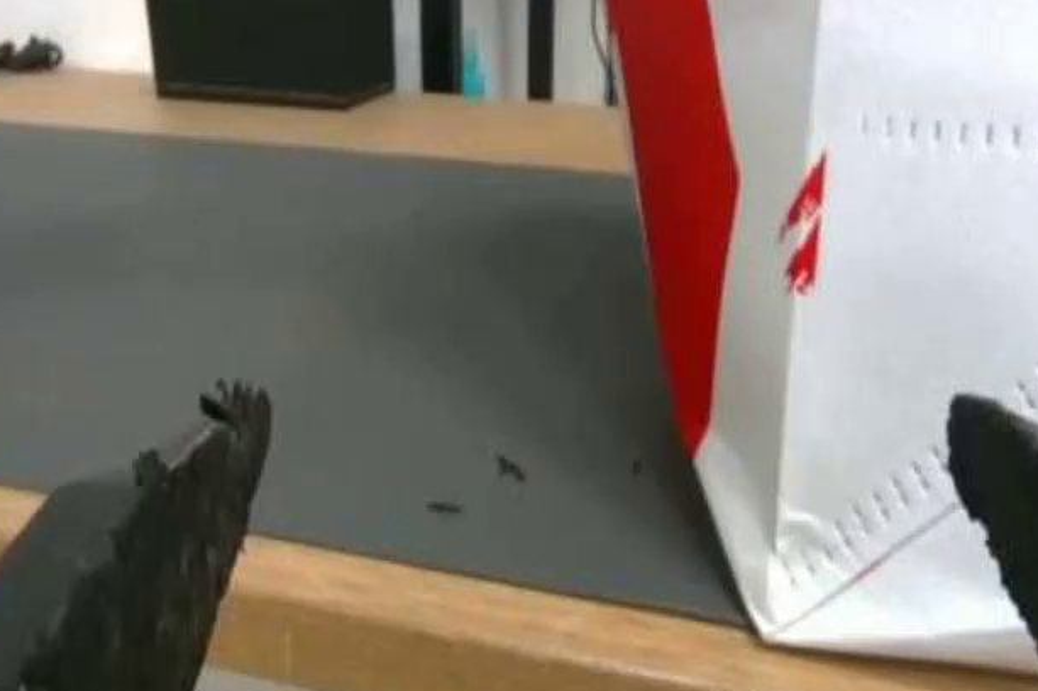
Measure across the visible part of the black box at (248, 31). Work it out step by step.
Actual span ≈ 22.7 cm
Endpoints: (149, 29), (391, 35)
Apparent span = sqrt((391 - 149)^2 + (35 - 29)^2) = 242 px
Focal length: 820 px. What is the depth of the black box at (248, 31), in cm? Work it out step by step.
Distance = focal length * actual span / apparent span = 820 * 22.7 / 242 = 76.9 cm
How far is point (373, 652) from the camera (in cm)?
23.8
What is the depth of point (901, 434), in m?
0.206
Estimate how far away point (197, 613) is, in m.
0.105
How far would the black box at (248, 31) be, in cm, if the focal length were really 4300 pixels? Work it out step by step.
Distance = focal length * actual span / apparent span = 4300 * 22.7 / 242 = 403.3 cm
